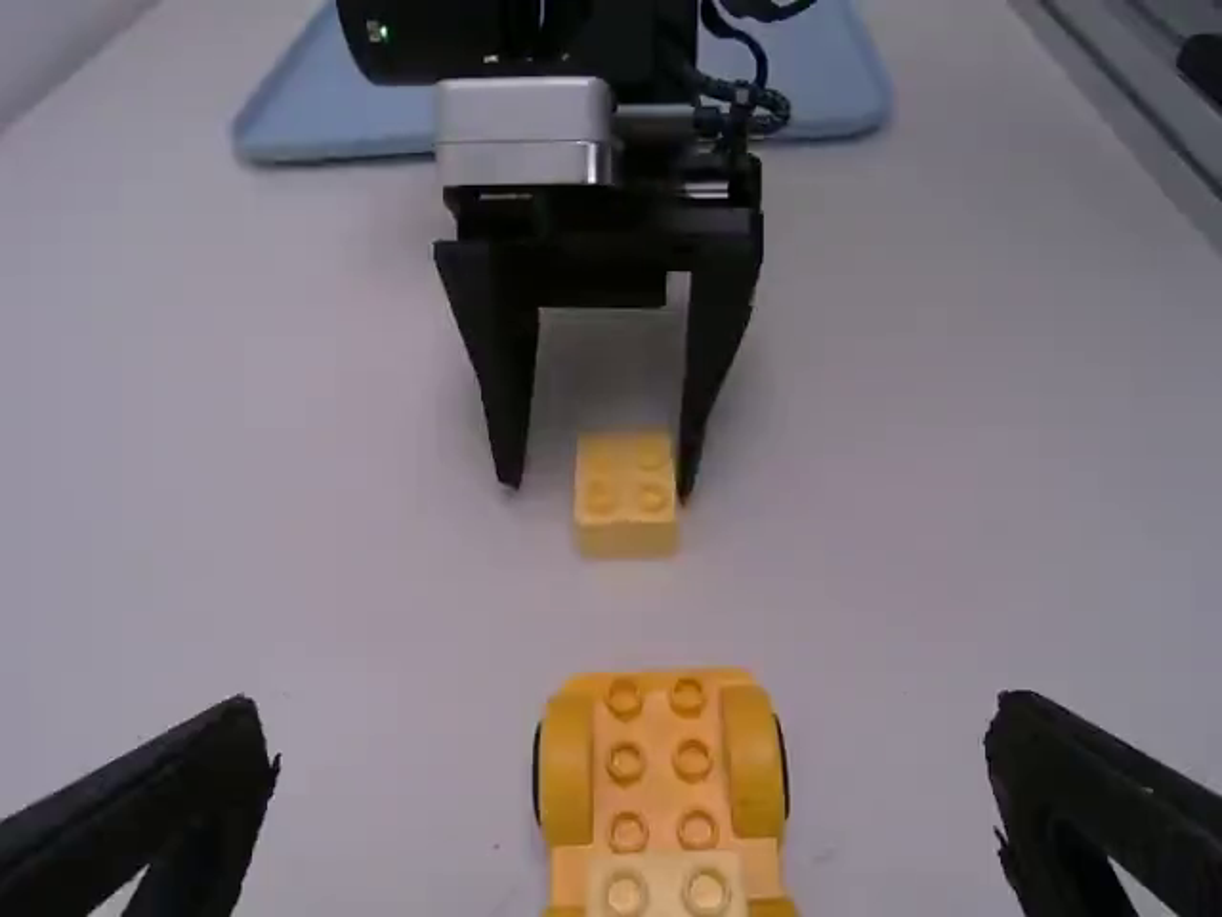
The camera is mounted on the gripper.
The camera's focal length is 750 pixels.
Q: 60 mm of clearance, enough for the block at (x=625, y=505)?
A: Yes.
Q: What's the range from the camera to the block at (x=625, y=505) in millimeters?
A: 232 mm.
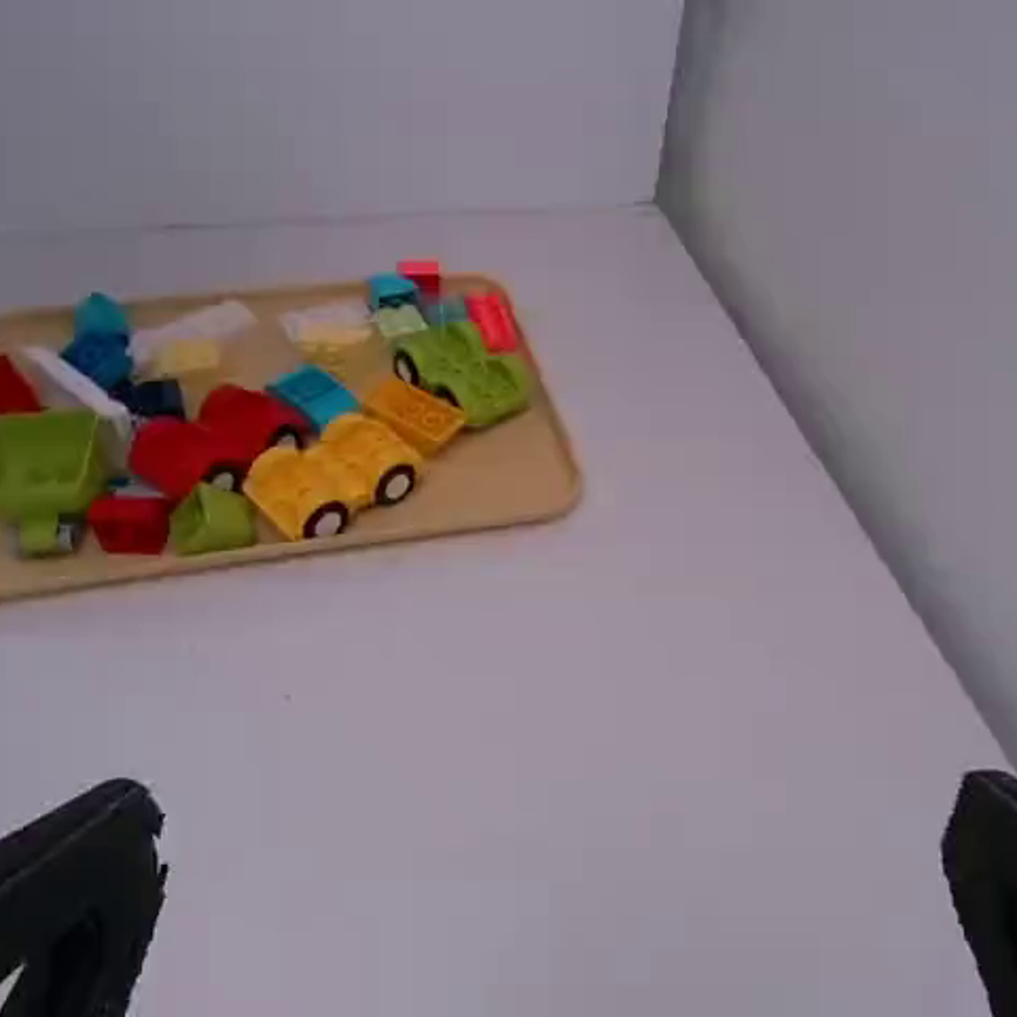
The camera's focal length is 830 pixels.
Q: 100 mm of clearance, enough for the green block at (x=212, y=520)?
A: Yes.
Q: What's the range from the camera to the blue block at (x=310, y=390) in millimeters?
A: 538 mm.
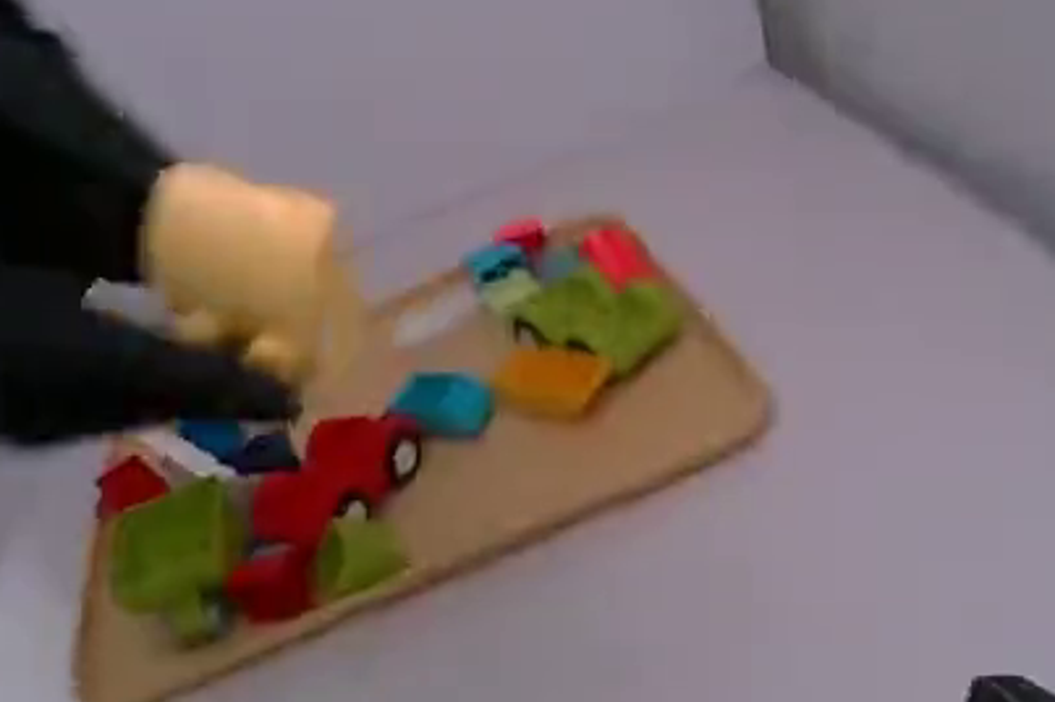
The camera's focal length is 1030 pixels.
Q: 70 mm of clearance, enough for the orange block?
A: Yes.
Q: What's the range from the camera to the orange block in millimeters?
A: 553 mm.
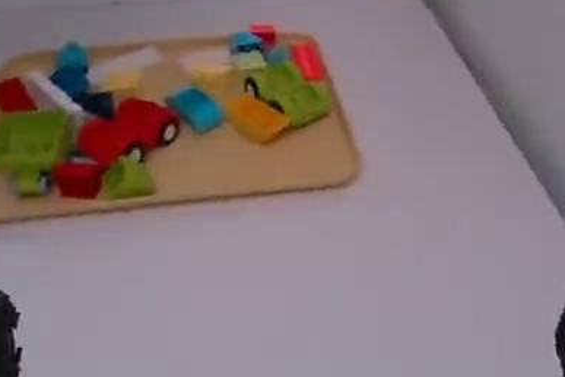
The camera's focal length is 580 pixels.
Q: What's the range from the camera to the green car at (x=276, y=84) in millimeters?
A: 623 mm.
